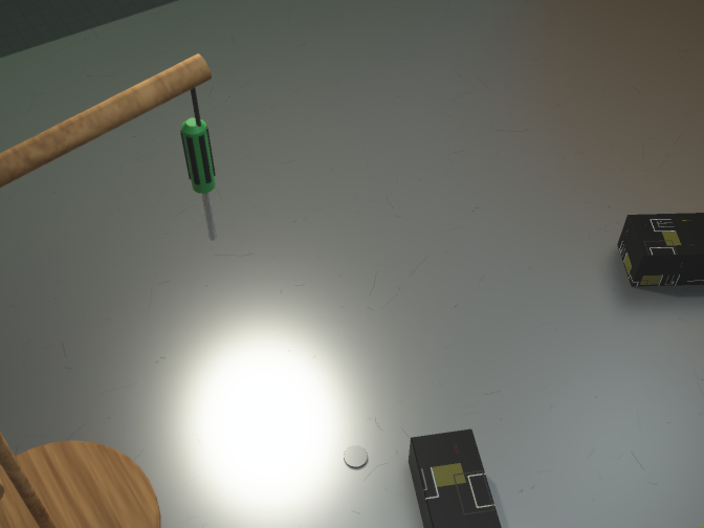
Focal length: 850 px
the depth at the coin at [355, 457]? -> 64.8 cm
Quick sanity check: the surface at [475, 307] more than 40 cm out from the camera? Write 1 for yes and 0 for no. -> 1
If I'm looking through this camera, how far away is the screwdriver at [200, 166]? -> 45.5 cm
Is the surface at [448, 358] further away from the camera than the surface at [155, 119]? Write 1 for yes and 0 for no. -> 0
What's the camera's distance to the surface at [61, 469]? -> 62.6 cm
